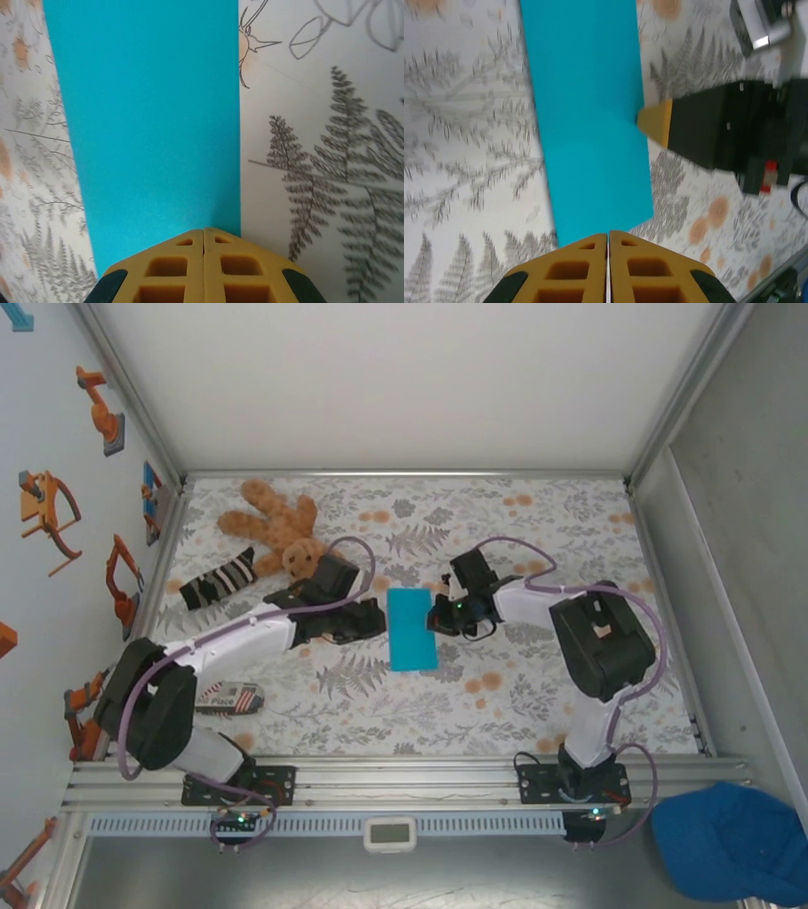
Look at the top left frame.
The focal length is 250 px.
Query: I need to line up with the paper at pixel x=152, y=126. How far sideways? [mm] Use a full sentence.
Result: Taken left-right from the claw, the paper at pixel x=152, y=126 is located 21 mm left.
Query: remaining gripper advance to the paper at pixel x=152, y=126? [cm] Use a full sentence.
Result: In the pointing direction, the distance still to close between the jaws and the paper at pixel x=152, y=126 is 2.5 cm.
